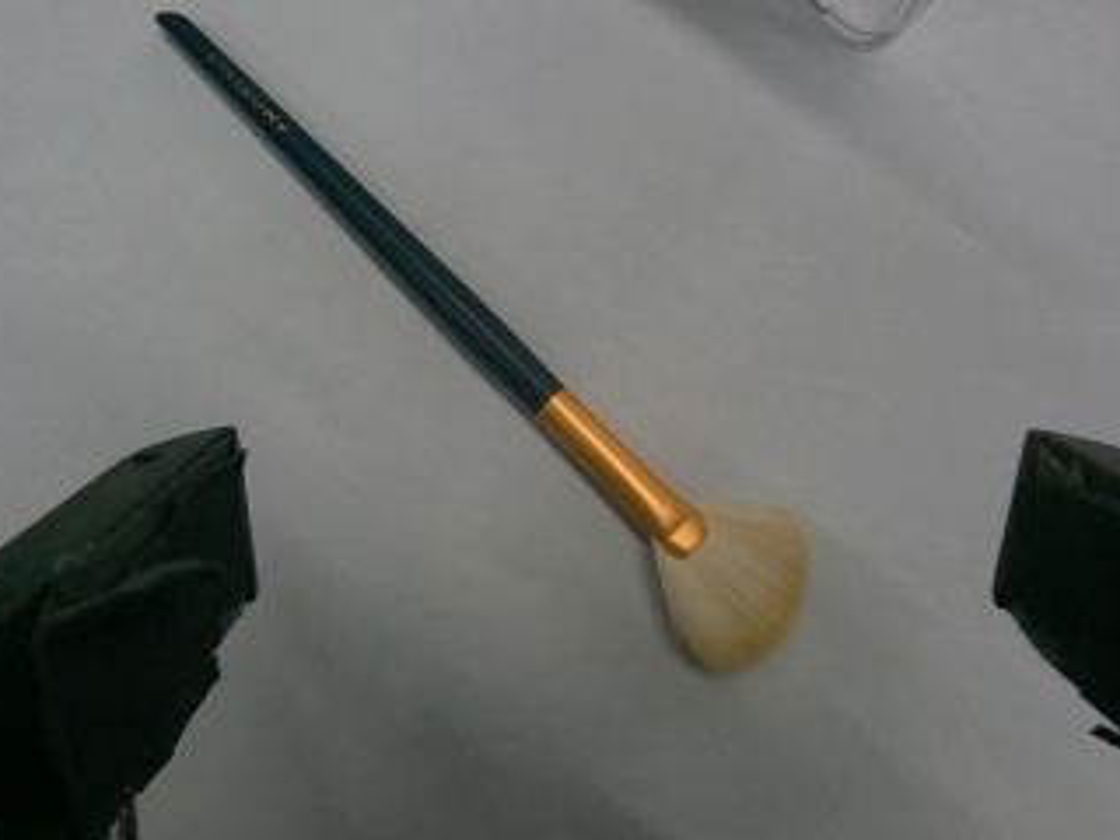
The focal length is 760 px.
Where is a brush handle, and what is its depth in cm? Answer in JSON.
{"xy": [404, 253], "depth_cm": 14.1}
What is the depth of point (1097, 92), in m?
0.151
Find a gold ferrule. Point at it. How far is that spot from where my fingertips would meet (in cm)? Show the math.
Where the fingertips would meet: at (608, 463), depth ~ 11.2 cm
Gold ferrule: at (666, 516), depth ~ 13.0 cm
Ahead = object depth - fingertip depth = 13.0 - 11.2 = 1.8 cm
Right of the fingertips ~ 1.1 cm
Down from the fingertips ~ 1.0 cm
Distance = sqrt(ahead**2 + right**2 + down**2) = sqrt(1.8**2 + 1.1**2 + 1.0**2) = 2.3 cm
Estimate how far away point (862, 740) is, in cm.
13.0
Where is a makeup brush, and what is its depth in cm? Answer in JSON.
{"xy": [726, 547], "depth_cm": 12.9}
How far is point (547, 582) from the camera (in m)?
0.134
